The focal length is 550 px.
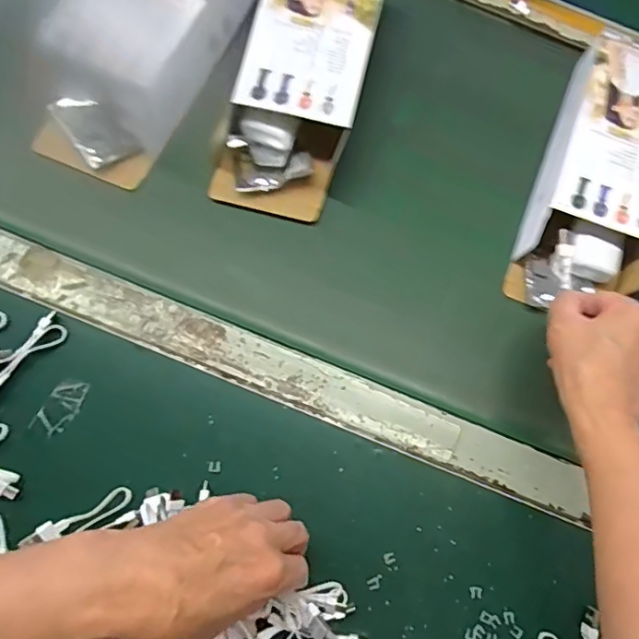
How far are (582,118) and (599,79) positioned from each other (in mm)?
42

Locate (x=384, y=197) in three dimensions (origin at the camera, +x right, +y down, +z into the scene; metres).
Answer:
(0.061, -0.108, 0.500)

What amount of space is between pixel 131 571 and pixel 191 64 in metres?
0.42

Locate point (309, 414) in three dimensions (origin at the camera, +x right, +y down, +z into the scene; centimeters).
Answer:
(-0.5, 7.5, 42.5)

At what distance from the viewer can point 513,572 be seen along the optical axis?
378 mm

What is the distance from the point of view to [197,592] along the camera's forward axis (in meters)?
0.28

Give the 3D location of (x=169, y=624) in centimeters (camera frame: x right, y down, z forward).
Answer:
(-7.2, 15.1, 27.2)

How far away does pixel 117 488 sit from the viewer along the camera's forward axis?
1.338 ft

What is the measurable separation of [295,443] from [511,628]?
0.684 ft

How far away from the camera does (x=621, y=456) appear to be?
28.4 centimetres

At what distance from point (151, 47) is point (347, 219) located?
21.0 centimetres

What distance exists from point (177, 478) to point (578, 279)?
36.7 cm

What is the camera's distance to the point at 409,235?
0.51m

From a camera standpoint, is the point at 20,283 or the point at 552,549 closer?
the point at 552,549

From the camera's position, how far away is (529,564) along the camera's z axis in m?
0.38

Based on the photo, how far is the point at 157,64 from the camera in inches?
19.71

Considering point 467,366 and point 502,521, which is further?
point 467,366

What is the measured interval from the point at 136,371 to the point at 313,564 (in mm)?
198

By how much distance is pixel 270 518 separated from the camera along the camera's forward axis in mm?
339

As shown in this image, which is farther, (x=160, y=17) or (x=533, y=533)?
(x=160, y=17)

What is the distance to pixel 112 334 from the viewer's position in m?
0.45
